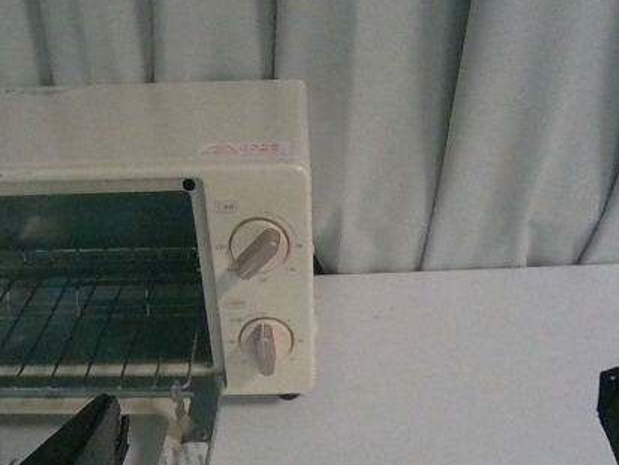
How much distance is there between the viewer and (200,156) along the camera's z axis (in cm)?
35.9

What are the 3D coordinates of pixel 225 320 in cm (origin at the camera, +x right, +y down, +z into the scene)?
(-5.4, 5.7, 38.1)

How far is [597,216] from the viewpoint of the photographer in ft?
1.948

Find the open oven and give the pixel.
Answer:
(65, 155)

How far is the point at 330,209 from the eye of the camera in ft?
1.890

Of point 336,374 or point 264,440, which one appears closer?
point 264,440

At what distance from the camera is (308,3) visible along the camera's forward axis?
482mm

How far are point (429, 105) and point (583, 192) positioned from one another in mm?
177

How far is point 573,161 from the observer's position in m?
0.560

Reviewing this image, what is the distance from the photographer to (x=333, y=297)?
1.904ft

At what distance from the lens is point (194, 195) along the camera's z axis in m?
0.350

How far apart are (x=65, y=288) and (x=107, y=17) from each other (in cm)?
22.8

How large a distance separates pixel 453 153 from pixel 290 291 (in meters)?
0.247

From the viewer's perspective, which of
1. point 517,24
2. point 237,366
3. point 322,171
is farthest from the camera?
point 322,171

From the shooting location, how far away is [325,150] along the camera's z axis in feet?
1.788

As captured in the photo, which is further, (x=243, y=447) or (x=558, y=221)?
(x=558, y=221)

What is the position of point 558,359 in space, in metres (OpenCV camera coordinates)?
(0.209, 0.107, 0.502)

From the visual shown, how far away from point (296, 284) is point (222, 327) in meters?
0.058
